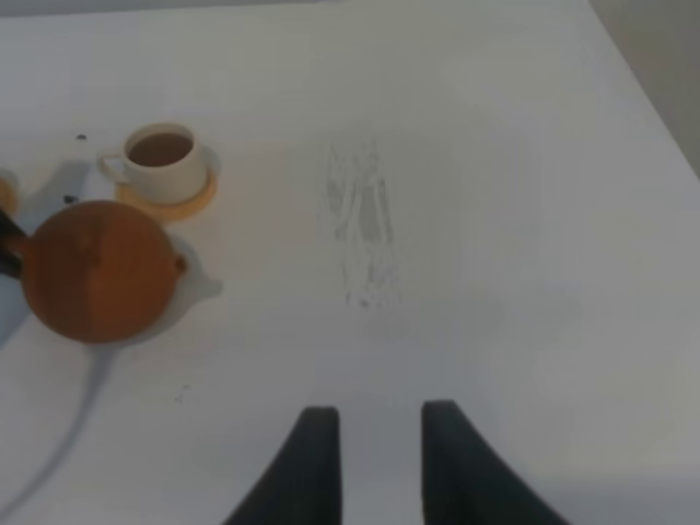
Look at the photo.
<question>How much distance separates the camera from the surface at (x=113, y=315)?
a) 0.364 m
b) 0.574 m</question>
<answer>a</answer>
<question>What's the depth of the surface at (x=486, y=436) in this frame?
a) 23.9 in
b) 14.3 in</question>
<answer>b</answer>
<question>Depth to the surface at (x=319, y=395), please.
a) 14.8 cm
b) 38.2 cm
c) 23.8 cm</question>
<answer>b</answer>
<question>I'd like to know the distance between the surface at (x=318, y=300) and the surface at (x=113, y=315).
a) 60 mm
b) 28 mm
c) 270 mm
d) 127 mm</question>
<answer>d</answer>
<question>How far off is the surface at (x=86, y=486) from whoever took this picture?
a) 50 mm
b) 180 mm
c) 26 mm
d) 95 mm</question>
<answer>d</answer>
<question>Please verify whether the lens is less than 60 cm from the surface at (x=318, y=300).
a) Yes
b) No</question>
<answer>a</answer>
